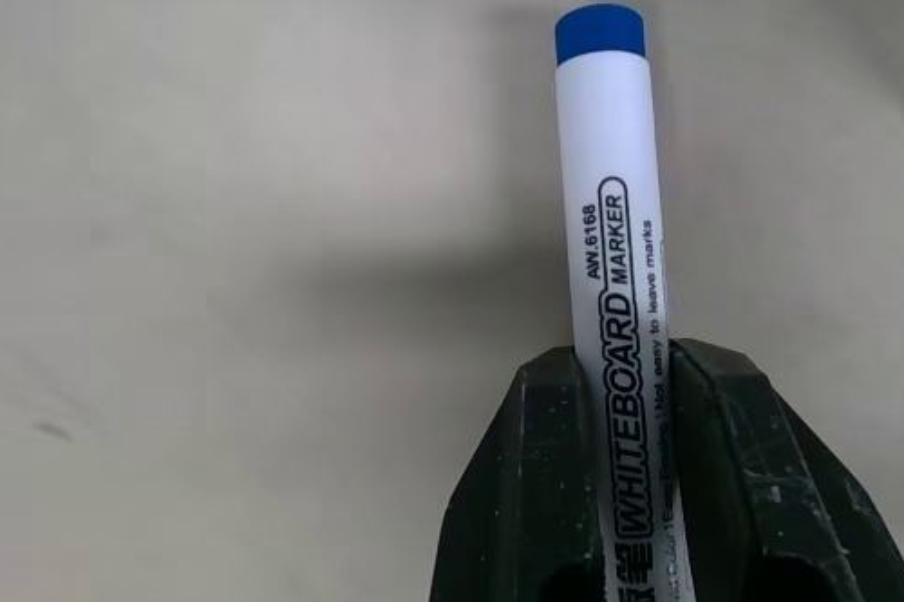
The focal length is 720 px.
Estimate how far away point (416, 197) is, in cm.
11.3
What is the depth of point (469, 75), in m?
0.113
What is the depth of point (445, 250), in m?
0.112
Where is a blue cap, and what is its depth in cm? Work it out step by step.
Location: (601, 31)
Opposite edges: (555, 36), (643, 28)
Apparent size = √((643 - 555)² + (36 - 28)²) = 88 px
Real size ≈ 1.2 cm
Depth = focal length × real size / apparent size = 720 × 1.2 / 88 = 9.8 cm
